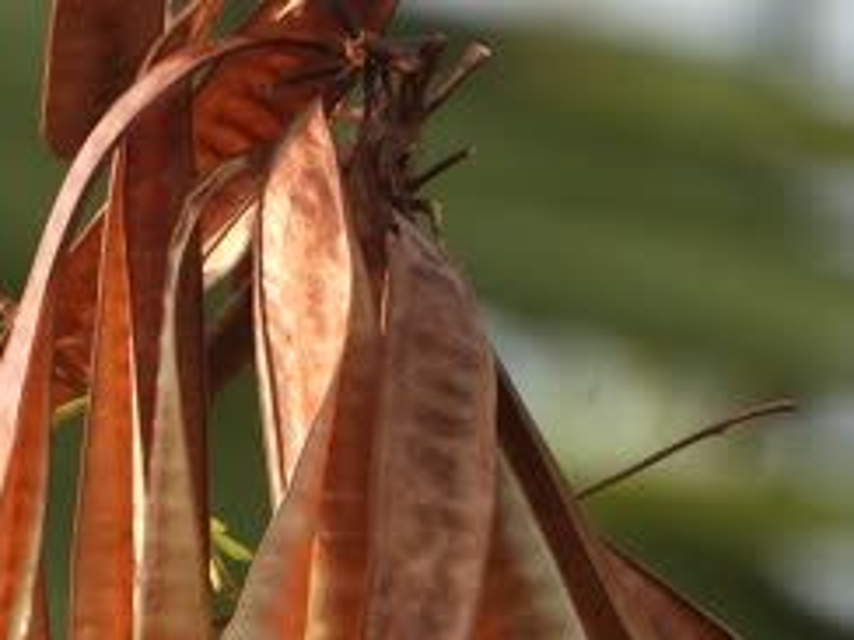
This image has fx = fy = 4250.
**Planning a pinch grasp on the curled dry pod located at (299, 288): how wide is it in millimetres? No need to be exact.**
17 mm

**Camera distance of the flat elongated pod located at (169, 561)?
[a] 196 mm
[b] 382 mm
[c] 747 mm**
c

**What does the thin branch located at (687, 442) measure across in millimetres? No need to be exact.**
2 mm

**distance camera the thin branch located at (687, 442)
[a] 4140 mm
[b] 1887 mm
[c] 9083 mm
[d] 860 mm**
d

